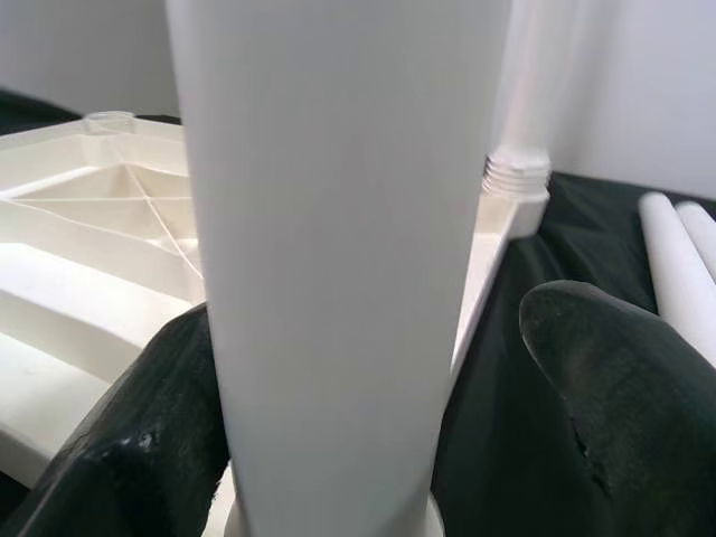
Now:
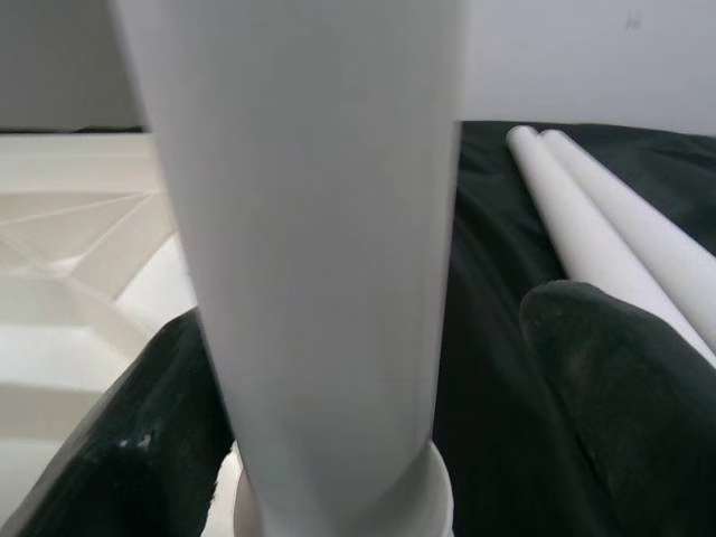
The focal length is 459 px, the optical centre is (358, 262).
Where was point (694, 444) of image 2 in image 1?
on the gripper
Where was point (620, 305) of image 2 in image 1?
on the gripper
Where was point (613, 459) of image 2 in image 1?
on the gripper
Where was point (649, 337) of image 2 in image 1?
on the gripper
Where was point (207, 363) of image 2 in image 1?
on the gripper
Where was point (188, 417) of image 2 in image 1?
on the gripper
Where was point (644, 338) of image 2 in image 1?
on the gripper
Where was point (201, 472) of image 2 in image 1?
on the gripper
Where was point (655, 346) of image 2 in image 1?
on the gripper
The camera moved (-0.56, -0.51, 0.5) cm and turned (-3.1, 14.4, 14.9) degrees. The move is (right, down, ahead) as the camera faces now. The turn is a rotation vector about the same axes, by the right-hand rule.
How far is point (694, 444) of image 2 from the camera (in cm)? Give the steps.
Match in image 1: it moves with the camera, so can't triangulate
Depth: about 5.7 cm
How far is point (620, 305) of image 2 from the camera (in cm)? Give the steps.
Match in image 1: it moves with the camera, so can't triangulate
Depth: about 7.6 cm
